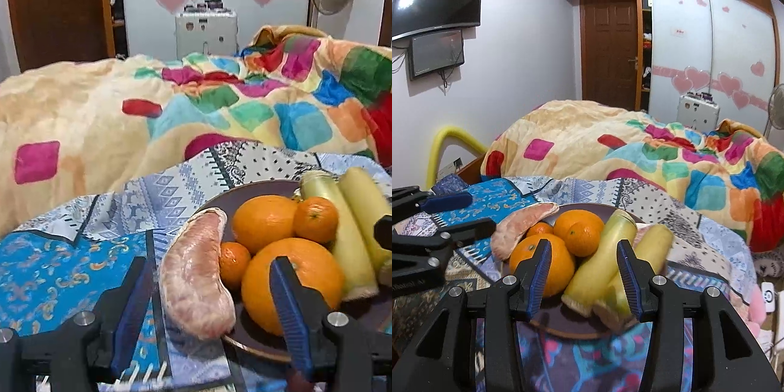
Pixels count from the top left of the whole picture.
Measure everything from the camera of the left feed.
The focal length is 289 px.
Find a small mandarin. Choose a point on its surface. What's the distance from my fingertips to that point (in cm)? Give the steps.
Where the fingertips would meet: at (211, 266), depth: about 13.1 cm
Small mandarin: at (233, 260), depth: about 19.9 cm
Ahead = object depth - fingertip depth = 19.9 - 13.1 = 6.8 cm
Right of the fingertips: about 1.6 cm
Down from the fingertips: about 1.4 cm
Distance = sqrt(ahead^2 + right^2 + down^2) = sqrt(6.8^2 + 1.6^2 + 1.4^2) = 7.1 cm
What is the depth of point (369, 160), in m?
0.516
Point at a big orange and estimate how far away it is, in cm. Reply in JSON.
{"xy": [310, 268], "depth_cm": 16.1}
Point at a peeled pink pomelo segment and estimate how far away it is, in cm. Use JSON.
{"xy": [194, 277], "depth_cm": 18.5}
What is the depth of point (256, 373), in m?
0.166
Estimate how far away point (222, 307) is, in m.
0.173
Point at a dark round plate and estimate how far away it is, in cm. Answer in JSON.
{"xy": [260, 349], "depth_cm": 16.2}
